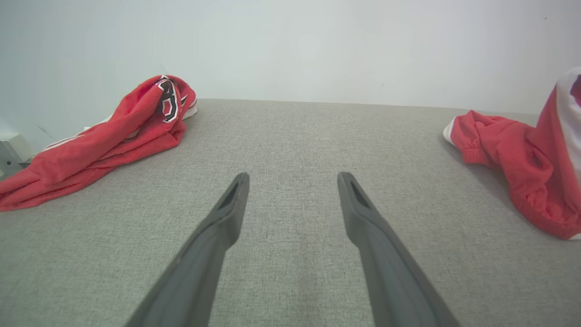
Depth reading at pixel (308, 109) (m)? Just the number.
0.418
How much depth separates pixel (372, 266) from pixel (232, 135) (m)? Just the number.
0.256
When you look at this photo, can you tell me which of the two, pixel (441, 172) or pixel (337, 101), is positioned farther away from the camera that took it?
pixel (337, 101)
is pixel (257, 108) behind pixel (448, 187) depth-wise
Yes.
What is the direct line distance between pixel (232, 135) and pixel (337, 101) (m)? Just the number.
0.429
